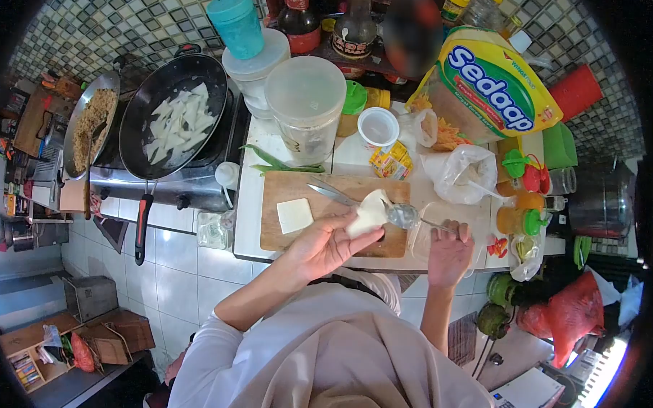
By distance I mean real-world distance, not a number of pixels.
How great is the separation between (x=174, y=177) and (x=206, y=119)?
18.2 centimetres

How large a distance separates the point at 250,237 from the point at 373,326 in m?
0.294

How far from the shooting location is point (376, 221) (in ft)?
0.818

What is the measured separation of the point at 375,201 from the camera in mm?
251

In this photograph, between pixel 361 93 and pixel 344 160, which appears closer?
pixel 361 93

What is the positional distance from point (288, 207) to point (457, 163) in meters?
0.302

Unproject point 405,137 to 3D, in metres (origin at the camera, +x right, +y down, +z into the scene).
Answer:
(0.164, -0.138, 0.425)

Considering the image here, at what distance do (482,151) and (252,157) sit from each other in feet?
1.466

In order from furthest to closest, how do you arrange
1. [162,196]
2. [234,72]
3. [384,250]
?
1. [162,196]
2. [384,250]
3. [234,72]

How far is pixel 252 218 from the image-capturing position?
0.418 metres

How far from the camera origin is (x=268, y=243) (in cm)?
35.5

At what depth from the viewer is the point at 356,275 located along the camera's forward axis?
39.9 centimetres

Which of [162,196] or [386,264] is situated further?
[162,196]

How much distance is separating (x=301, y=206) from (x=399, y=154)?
226 millimetres

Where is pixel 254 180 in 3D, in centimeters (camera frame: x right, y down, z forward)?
(-14.0, -4.7, 41.6)

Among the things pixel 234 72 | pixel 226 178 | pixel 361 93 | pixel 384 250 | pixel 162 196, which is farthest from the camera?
pixel 162 196

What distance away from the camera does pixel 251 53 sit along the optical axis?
0.217m

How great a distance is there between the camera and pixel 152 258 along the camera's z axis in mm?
1246

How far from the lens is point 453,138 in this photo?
0.354 meters

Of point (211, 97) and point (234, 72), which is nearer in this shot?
point (234, 72)

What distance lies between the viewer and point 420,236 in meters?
0.422

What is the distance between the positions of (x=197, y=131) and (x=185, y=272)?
3.957ft

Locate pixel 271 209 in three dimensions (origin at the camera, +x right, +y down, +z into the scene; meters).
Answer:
(-0.090, 0.009, 0.357)
